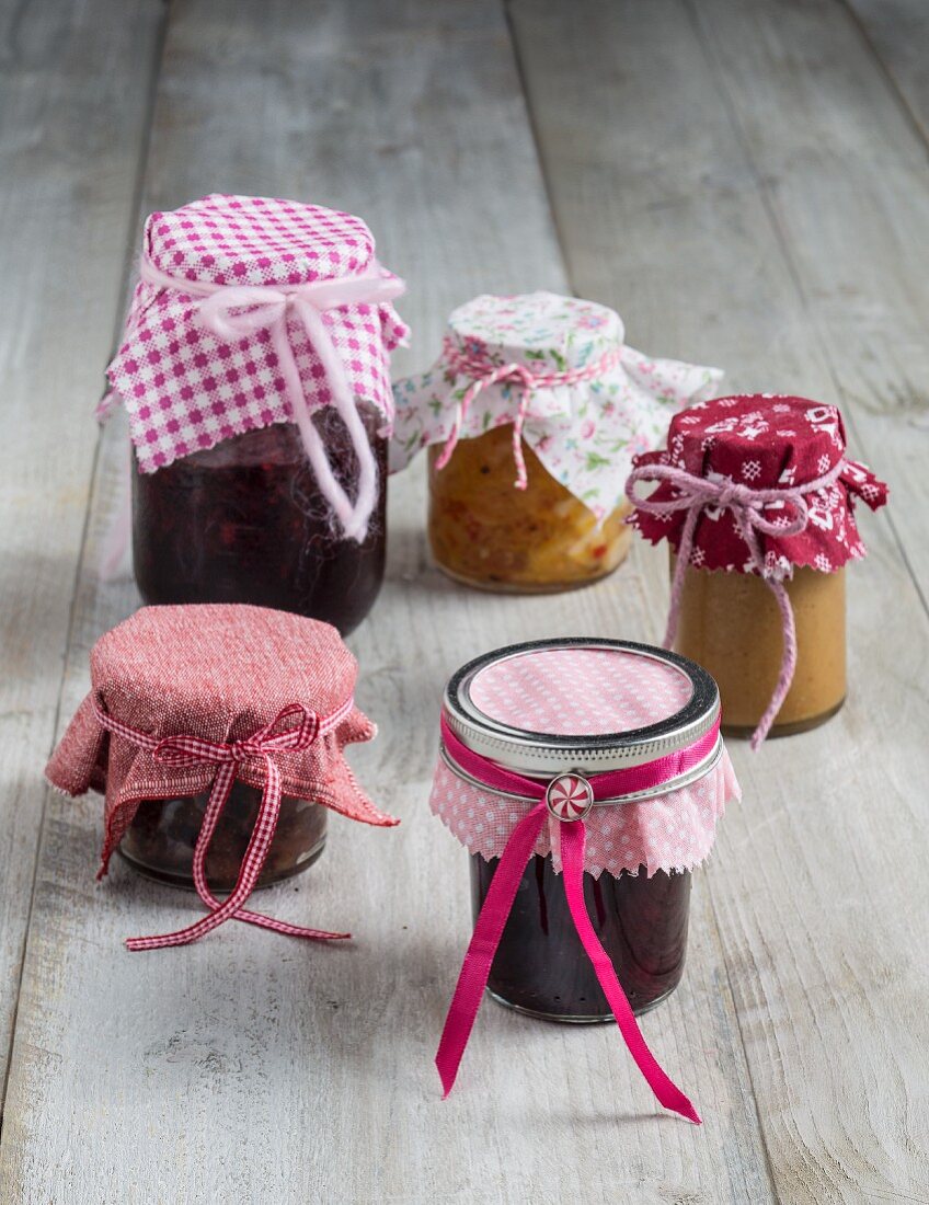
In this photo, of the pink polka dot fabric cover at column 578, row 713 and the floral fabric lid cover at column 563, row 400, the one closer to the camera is the pink polka dot fabric cover.
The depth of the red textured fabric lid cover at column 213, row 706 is 69.7 cm.
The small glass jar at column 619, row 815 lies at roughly 64.7 cm from the camera.
